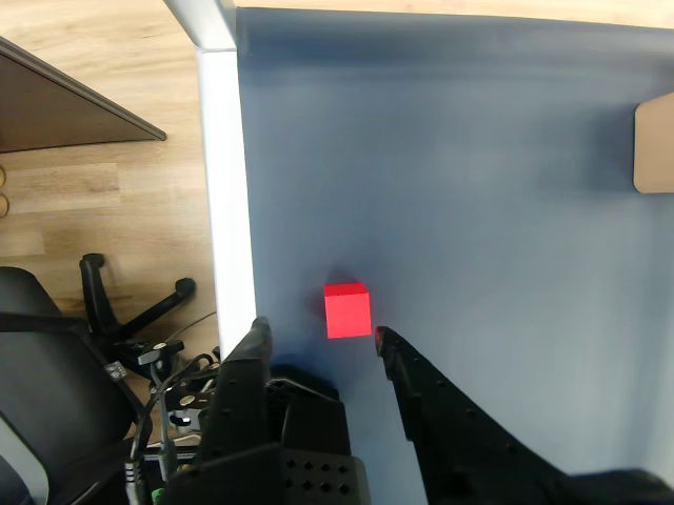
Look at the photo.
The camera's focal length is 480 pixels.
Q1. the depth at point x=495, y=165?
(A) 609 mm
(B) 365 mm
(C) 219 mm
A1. C

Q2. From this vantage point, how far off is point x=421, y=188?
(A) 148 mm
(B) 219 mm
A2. B

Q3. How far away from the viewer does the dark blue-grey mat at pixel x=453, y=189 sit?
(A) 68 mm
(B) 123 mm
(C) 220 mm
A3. C

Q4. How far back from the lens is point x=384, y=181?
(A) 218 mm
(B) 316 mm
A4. A

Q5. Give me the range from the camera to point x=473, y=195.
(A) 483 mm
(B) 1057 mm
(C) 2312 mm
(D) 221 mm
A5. D

